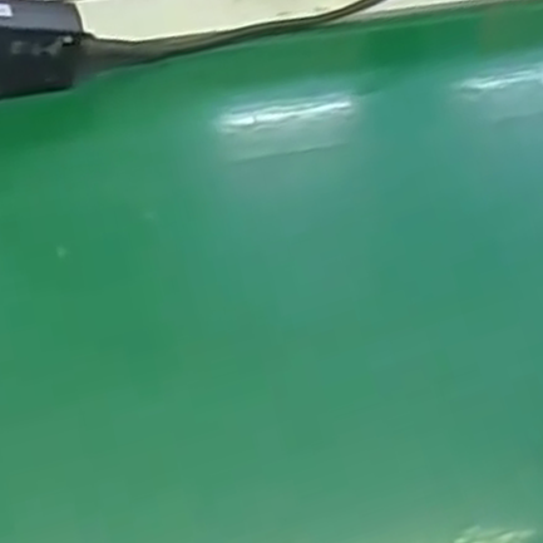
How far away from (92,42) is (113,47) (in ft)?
0.045

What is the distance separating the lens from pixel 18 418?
27.73 inches

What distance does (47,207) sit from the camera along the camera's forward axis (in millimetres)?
705

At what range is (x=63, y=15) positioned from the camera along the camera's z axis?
60.0cm

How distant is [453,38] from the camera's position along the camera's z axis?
2.653ft

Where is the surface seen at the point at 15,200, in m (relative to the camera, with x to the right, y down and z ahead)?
(-0.180, -0.052, 0.698)

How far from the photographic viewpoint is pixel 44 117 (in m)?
0.696

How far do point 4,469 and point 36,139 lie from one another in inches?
9.01

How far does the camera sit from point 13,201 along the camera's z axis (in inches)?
27.48

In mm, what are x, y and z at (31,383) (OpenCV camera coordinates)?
(-168, 76, 709)

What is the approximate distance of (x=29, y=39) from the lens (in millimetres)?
593

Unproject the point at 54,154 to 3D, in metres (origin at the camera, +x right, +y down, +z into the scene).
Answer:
(-0.155, -0.085, 0.701)

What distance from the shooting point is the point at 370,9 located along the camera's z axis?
0.672m

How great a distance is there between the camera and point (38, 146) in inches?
27.44
